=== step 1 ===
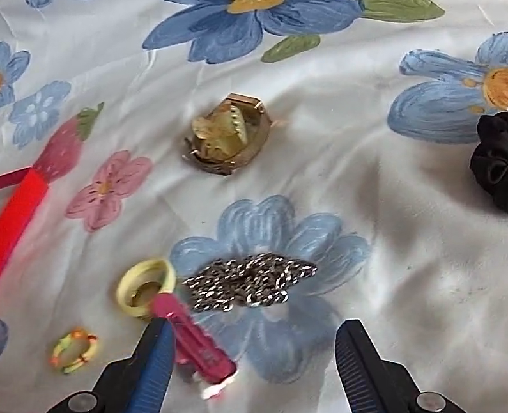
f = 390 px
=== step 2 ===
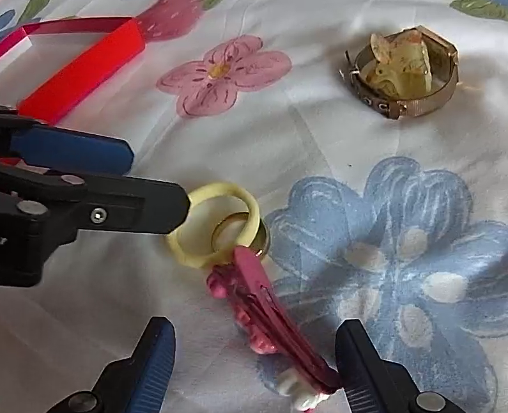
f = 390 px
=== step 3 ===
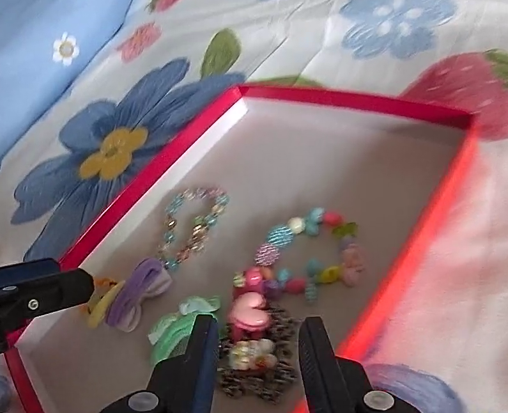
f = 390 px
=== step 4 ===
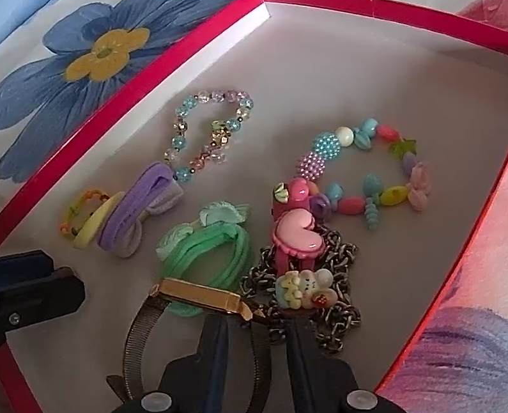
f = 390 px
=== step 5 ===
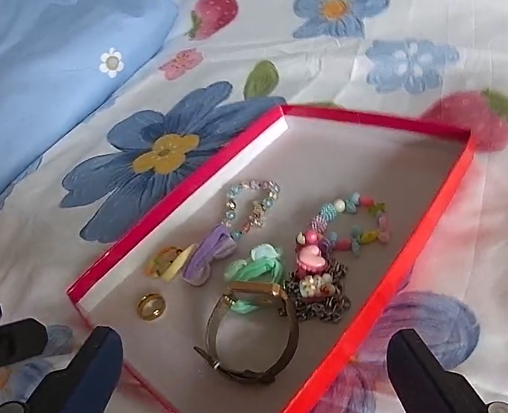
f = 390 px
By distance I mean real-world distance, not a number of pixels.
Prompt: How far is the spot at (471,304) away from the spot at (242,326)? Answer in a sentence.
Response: Taking depth into account, the spot at (471,304) and the spot at (242,326) are 0.137 metres apart.

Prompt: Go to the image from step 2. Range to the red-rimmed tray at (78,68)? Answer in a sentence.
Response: The camera sees the red-rimmed tray at (78,68) at a depth of 0.228 metres.

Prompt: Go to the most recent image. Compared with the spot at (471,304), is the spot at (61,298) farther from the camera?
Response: Yep.

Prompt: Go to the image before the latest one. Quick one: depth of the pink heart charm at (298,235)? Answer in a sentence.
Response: The range from the camera to the pink heart charm at (298,235) is 0.139 metres.

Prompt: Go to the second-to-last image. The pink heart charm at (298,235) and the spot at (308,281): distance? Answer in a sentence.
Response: Measured in 3D, the distance from the pink heart charm at (298,235) to the spot at (308,281) is 0.019 metres.

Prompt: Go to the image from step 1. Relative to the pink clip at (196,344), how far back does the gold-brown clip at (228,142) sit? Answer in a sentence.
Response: The depth of the gold-brown clip at (228,142) exceeds that of the pink clip at (196,344) by 0.082 metres.

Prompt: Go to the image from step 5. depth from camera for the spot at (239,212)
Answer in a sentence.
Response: Looking through the camera, the spot at (239,212) is about 0.323 metres away.

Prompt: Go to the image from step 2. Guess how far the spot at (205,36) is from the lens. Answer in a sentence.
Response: From the lens, the spot at (205,36) is about 0.253 metres away.

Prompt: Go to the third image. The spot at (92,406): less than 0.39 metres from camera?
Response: Yep.

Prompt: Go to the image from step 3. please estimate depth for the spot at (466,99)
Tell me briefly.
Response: The spot at (466,99) sits 0.231 metres from the camera.

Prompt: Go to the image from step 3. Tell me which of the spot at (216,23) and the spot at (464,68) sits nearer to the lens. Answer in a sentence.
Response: Out of the spot at (216,23) and the spot at (464,68), closest to the camera is the spot at (464,68).

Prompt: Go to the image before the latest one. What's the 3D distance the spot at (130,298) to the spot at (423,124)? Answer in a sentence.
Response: The actual distance between the spot at (130,298) and the spot at (423,124) is close to 0.156 metres.

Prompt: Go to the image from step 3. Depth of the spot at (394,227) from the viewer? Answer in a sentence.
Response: The spot at (394,227) has a depth from the camera of 0.193 metres.

